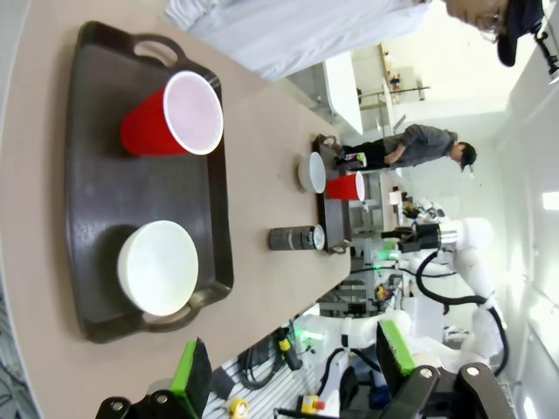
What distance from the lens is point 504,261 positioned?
155.51 inches

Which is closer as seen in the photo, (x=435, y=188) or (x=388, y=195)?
(x=388, y=195)

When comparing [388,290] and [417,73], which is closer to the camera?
[388,290]

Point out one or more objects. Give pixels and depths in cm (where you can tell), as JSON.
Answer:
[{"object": "black can", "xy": [296, 238], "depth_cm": 66.1}, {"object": "red cup", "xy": [170, 116]}, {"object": "white bowl", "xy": [159, 266], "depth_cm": 37.4}]

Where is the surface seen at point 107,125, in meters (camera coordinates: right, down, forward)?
(-0.214, -0.119, 0.363)

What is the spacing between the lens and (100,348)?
0.332 m

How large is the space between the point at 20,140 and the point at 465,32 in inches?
212.75

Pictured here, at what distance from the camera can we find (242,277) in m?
0.640

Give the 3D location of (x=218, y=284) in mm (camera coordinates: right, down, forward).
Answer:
(-92, 116, 528)

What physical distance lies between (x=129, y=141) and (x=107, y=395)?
0.330 metres

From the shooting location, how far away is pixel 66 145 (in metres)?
0.295

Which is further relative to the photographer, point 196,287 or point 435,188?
point 435,188

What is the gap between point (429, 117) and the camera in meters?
3.747

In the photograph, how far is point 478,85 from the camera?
372.4 cm

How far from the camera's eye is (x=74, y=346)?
0.299 m

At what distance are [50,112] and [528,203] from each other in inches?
174.29

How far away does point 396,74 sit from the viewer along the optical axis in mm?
4459

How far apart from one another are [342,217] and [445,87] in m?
4.195
